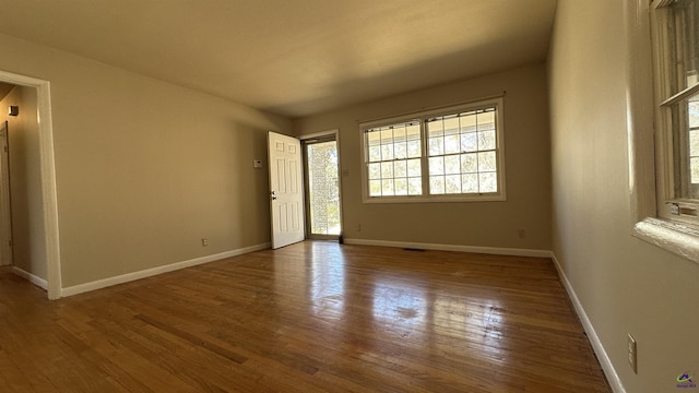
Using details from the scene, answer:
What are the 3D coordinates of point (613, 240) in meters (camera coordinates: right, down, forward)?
(1.20, 0.20, 1.27)

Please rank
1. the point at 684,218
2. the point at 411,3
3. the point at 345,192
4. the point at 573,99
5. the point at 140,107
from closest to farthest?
the point at 684,218, the point at 573,99, the point at 411,3, the point at 140,107, the point at 345,192

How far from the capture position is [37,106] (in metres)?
2.85

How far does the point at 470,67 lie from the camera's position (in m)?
3.68

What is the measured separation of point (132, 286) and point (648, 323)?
13.5ft

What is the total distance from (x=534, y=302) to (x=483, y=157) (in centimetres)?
238

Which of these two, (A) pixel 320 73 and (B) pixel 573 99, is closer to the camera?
(B) pixel 573 99

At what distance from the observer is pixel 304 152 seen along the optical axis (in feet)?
19.4

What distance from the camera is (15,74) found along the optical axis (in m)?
2.63

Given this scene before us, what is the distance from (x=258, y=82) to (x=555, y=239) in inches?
169

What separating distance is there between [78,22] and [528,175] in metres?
5.12

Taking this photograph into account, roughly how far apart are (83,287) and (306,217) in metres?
3.56

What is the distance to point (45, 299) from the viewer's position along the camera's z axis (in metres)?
2.80

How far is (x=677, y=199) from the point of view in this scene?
0.87 m

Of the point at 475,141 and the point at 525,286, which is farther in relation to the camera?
the point at 475,141

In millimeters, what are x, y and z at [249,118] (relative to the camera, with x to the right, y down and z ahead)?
(-1771, -1384, 4957)

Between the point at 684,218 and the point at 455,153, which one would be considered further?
the point at 455,153

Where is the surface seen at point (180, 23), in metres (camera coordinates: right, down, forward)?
(-1.52, -1.56, 2.53)

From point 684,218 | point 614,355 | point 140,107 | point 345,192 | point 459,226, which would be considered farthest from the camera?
point 345,192

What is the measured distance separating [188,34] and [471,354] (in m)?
3.52

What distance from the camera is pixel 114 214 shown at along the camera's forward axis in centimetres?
326

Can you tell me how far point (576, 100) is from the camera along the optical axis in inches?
75.4

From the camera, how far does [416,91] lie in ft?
14.8
